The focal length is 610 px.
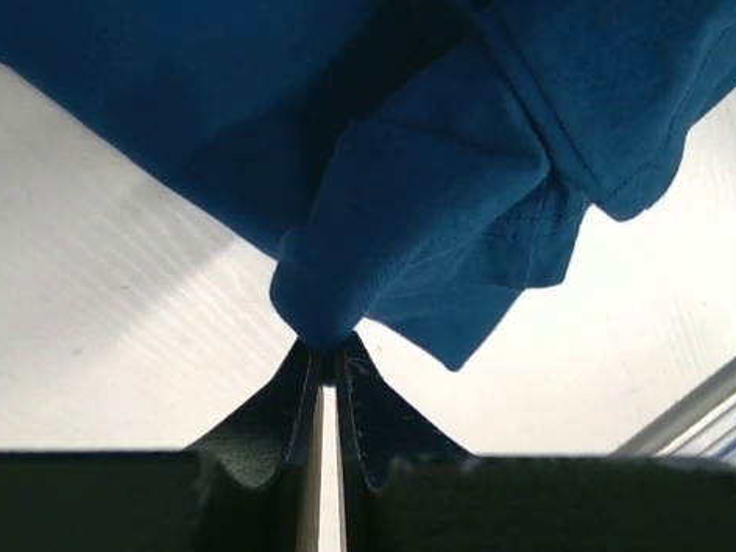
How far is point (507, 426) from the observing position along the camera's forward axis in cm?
33.6

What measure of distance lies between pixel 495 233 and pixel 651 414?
0.28 metres

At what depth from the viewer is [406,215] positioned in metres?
0.14

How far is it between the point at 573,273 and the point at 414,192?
0.557 ft

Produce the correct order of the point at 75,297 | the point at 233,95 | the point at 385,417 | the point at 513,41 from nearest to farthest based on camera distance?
the point at 385,417 → the point at 513,41 → the point at 233,95 → the point at 75,297

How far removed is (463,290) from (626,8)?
0.09 metres

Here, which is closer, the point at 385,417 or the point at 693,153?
the point at 385,417

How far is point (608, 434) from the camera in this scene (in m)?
0.39

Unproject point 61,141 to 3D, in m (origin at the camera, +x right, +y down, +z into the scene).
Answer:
(-0.087, -0.038, 0.167)

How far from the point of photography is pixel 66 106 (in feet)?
0.52

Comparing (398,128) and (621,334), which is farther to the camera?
(621,334)

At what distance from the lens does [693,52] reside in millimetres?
140

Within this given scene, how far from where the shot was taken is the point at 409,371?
27.9 centimetres

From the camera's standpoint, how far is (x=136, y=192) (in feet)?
0.60

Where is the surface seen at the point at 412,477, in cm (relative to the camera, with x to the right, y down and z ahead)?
(0.2, 1.1, 3.3)

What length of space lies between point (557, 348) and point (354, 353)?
21.5 cm

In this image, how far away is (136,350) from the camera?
21.5cm

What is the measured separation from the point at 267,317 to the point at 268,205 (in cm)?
5.3

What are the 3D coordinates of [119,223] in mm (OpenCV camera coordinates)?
(-78, -16, 187)

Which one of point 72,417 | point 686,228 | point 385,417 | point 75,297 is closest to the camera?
point 385,417

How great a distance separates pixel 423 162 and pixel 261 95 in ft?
0.20

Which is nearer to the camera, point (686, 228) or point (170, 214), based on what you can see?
point (170, 214)

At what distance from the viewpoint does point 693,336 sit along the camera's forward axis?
36.0 centimetres
